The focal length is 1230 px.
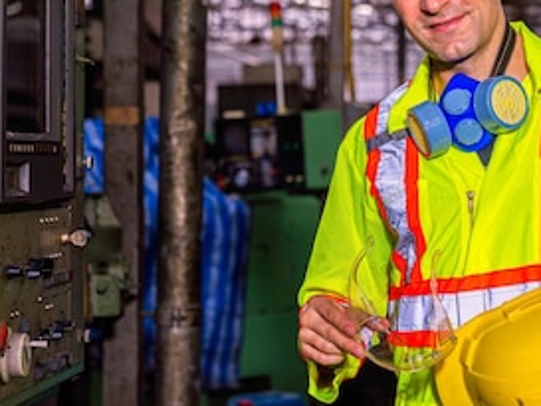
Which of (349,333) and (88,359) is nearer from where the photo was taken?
(349,333)

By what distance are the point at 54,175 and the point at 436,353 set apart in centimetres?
115

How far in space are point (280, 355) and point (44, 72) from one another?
3963 mm

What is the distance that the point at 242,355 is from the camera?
249 inches

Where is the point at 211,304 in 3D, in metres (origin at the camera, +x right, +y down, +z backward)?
(-0.27, 0.46, -5.73)

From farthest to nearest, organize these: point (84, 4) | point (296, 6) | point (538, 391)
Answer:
point (296, 6)
point (84, 4)
point (538, 391)

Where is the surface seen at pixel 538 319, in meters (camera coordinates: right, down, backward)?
(0.35, 0.15, -1.59)

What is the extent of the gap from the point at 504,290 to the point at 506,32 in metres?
0.43

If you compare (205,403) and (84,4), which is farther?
(205,403)

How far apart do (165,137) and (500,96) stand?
1.58m

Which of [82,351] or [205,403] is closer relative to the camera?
[82,351]

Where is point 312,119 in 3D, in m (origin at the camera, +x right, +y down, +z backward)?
(0.21, -0.42, -6.18)

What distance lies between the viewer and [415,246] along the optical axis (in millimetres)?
1831

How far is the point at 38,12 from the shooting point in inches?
106

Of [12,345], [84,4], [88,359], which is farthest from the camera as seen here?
[88,359]

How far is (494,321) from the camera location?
5.44 ft

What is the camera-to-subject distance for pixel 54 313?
268 centimetres

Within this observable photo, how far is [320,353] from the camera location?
5.91 feet

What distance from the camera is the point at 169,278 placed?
3201 millimetres

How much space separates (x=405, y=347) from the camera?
71.3 inches

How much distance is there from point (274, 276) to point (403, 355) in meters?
4.60

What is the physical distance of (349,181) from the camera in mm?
2020

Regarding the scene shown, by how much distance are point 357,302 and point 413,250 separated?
0.14 meters
